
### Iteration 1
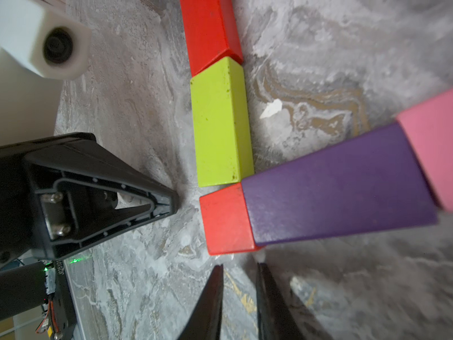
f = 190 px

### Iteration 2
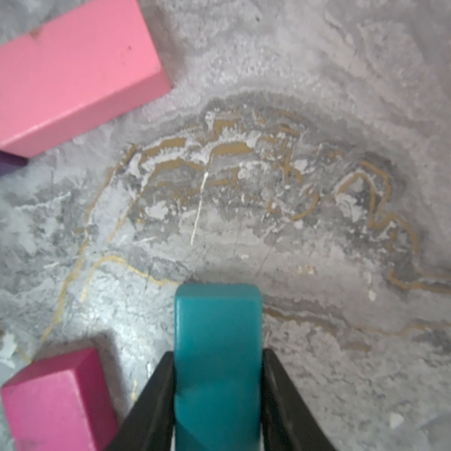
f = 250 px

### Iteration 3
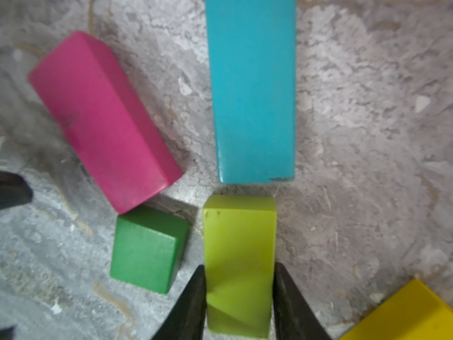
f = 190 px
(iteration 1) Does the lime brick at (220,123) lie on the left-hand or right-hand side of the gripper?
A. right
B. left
B
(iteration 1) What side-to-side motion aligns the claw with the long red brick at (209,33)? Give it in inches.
0.7 inches left
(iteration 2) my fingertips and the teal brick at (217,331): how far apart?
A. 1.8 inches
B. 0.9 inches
B
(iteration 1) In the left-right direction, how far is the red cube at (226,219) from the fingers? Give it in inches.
0.3 inches left
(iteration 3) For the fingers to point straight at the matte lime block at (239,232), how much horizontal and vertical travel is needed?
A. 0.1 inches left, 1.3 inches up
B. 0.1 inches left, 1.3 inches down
A
